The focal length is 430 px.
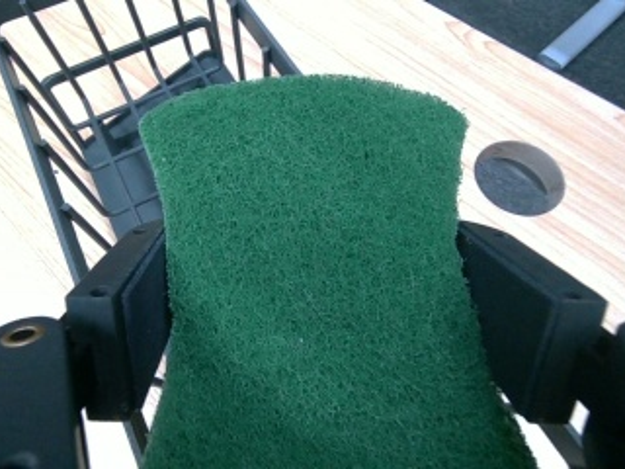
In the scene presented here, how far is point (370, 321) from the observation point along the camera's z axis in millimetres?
79

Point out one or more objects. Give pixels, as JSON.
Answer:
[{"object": "dark grey wire basket", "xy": [98, 126]}]

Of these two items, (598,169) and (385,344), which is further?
(598,169)

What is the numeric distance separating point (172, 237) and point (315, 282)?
1.19 inches

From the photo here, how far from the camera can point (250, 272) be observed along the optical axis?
0.08 m

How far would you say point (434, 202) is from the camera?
0.09 metres

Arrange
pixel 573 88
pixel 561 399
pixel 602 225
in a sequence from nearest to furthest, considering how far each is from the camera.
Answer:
1. pixel 561 399
2. pixel 602 225
3. pixel 573 88

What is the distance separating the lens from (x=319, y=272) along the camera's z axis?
0.08m

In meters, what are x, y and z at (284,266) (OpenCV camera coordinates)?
(-0.006, 0.006, 0.082)

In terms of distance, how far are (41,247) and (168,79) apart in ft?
0.38

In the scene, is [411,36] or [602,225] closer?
[602,225]

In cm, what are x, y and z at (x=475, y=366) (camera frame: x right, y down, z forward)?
(3.0, 2.4, 8.1)

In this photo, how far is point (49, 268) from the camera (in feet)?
0.71

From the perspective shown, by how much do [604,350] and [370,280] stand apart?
0.123ft

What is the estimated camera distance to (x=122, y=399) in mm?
67

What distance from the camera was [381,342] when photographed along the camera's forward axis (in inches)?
3.08

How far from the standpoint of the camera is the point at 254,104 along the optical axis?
0.09m

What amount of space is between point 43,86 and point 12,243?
0.292ft
